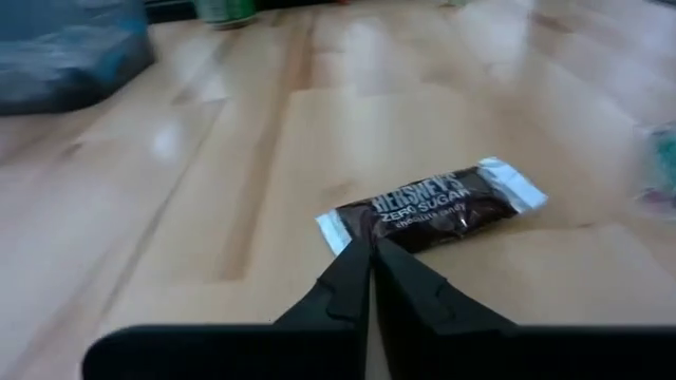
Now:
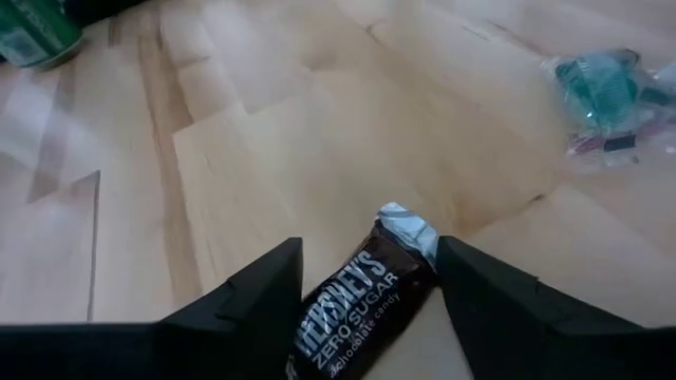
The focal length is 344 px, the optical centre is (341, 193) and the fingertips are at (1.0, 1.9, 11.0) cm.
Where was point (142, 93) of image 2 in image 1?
[280, 61]
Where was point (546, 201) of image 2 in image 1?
[593, 229]
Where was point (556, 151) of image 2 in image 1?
[620, 197]
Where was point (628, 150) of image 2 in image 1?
out of view
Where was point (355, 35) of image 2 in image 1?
[473, 68]
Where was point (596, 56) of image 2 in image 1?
out of view
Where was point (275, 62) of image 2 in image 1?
[394, 68]
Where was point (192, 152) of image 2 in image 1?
[301, 107]
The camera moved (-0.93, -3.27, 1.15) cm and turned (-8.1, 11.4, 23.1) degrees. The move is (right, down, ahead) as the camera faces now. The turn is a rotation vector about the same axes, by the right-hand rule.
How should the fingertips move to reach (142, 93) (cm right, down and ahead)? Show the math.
Same point in image 1: (280, 61)
Lens distortion: small
Corrected for the turn = (280, 61) rotated by (8.1, -11.4, -23.1) degrees = (135, 46)
Shift in y = 46 - 93 = -47 px
Pixels from centre = 46 - 193 = -147 px
Depth = (focal length * move down - pixels from centre * move ahead) / shift = (344 * (-3.27) - (-147) * 1.15) / (-47) = (-1124.88 - (-169.05)) / (-47) = -955.83 / (-47) = 20.3 cm
Right of the camera = (x - centre x) * depth / focal length = (142 - 341) * 20.3 / 344 = -11.7 cm
Down from the camera = (y - centre y) * depth / focal length = (93 - 193) * 20.3 / 344 = -5.9 cm
From the fingertips = (right, down, depth) - fingertips = (-11.7, -5.9, 20.3) - (1.0, 1.9, 11.0) = (-12.7, -7.8, 9.3) cm
Between the fingers? no
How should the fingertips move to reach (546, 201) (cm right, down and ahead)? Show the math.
Same point in image 1: (593, 229)
Lens distortion: small
Corrected for the turn = (593, 229) rotated by (8.1, -11.4, -23.1) degrees = (490, 101)
Shift in y = 101 - 201 = -100 px
Pixels from centre = 101 - 193 = -92 px
Depth = (focal length * move down - pixels from centre * move ahead) / shift = (344 * (-3.27) - (-92) * 1.15) / (-100) = (-1124.88 - (-105.8)) / (-100) = -1019.08 / (-100) = 10.2 cm
Right of the camera = (x - centre x) * depth / focal length = (546 - 341) * 10.2 / 344 = 6.1 cm
Down from the camera = (y - centre y) * depth / focal length = (201 - 193) * 10.2 / 344 = 0.2 cm
From the fingertips = (right, down, depth) - fingertips = (6.1, 0.2, 10.2) - (1.0, 1.9, 11.0) = (5.1, -1.7, -0.8) cm
Between the fingers? no
